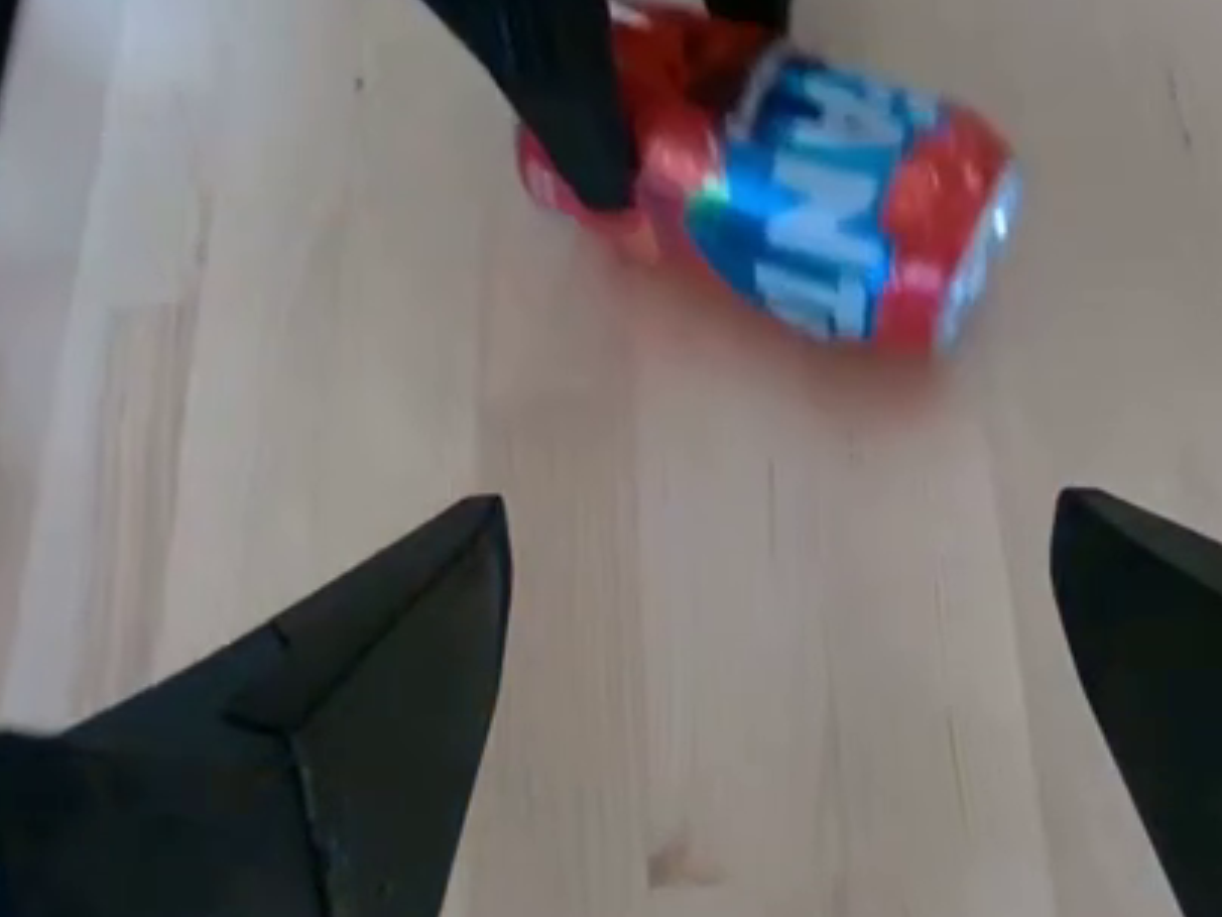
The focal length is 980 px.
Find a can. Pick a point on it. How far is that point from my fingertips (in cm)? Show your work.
Where the fingertips would meet: pixel (781, 554), depth: about 10.9 cm
Can: pixel (827, 183), depth: about 23.4 cm
Forward = object depth - fingertip depth = 23.4 - 10.9 = 12.5 cm
Right of the fingertips: about 2.3 cm
Down from the fingertips: about -6.7 cm
Total distance = sqrt(forward^2 + right^2 + down^2) = sqrt(12.5^2 + 2.3^2 + (-6.7)^2) = 14.4 cm
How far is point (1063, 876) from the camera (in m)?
0.222
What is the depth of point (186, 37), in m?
0.350
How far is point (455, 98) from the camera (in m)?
0.321
